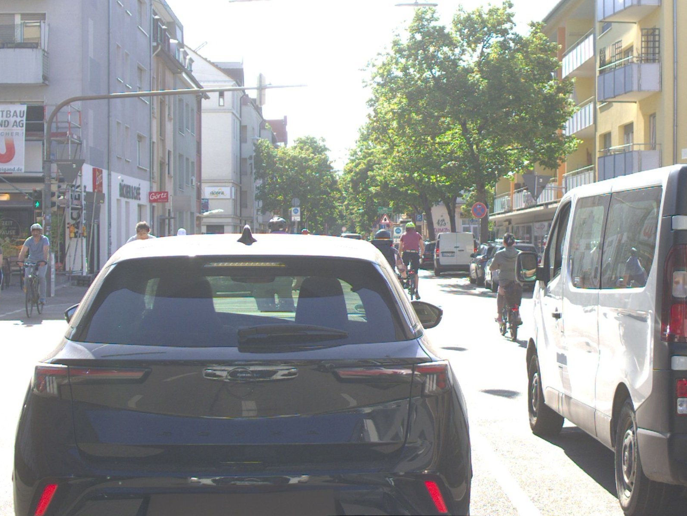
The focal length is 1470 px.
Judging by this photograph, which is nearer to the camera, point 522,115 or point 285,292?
point 285,292

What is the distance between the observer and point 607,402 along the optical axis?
29.6 feet

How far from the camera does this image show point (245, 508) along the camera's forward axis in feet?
17.4

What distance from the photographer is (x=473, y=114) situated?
52.8m

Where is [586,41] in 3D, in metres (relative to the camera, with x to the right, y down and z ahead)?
(11.23, -9.95, 68.02)

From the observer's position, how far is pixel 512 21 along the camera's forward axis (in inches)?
2212

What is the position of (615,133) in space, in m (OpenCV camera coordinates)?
(10.86, -4.94, 58.69)

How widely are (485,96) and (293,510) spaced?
157ft

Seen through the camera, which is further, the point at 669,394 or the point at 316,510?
the point at 669,394

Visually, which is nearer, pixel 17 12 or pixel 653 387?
pixel 653 387

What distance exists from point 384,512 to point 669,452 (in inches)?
98.2

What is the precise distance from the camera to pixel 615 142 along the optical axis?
193ft

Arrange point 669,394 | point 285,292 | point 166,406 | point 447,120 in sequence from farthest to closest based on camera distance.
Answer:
point 447,120
point 669,394
point 285,292
point 166,406

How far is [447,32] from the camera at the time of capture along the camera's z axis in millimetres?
55195

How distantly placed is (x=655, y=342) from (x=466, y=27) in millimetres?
51489

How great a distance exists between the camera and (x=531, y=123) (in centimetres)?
5322

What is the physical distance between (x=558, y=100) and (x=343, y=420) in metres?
52.7

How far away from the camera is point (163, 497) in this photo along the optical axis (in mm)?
5336

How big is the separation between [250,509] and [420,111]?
1979 inches

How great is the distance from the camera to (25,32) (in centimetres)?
4698

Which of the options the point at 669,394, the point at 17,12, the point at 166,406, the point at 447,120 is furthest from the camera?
the point at 447,120

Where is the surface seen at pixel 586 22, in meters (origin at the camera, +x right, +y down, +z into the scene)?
(11.23, -10.80, 67.97)

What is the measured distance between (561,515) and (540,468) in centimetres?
171
